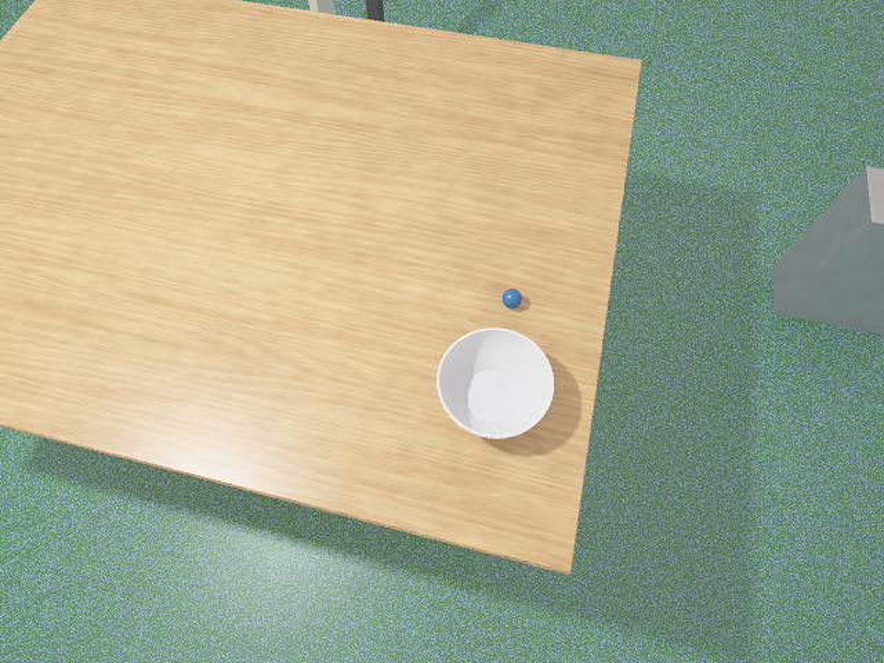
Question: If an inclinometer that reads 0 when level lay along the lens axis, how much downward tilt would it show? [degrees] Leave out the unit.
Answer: 64

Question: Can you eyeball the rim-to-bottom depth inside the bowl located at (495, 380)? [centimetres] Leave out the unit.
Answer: 7.5

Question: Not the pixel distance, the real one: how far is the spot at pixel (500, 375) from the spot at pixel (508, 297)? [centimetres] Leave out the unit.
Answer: 14.5

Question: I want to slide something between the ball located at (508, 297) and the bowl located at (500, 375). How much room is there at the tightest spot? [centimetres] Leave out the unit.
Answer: 8.8

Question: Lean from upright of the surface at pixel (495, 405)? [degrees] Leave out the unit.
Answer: 90

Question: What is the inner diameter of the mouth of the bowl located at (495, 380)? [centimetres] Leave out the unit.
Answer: 18.3

